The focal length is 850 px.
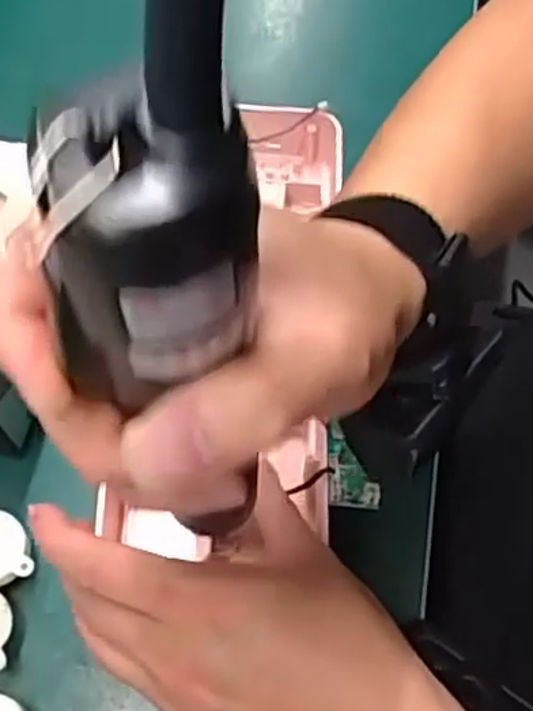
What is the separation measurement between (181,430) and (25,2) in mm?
494

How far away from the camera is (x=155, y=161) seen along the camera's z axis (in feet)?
0.455

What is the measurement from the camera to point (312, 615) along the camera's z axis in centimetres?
30.2

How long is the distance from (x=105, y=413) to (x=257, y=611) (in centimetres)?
13.4

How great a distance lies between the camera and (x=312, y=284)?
213 millimetres

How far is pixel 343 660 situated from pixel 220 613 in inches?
1.82

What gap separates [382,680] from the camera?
0.292 m

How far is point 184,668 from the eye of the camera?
298 mm

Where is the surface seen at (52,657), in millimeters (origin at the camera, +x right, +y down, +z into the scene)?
(-94, 134, 383)

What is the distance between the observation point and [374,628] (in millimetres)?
306

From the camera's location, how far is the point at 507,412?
0.520m

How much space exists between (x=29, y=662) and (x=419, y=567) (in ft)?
0.584

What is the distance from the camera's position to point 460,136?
302 millimetres

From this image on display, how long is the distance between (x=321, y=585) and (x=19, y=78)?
43.7cm

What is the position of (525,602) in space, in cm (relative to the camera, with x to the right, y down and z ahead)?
(13.8, 13.2, 43.7)

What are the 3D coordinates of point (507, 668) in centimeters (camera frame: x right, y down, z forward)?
(12.1, 15.7, 41.3)

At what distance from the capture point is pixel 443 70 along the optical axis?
0.322 m

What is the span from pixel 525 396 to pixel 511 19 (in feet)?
0.858
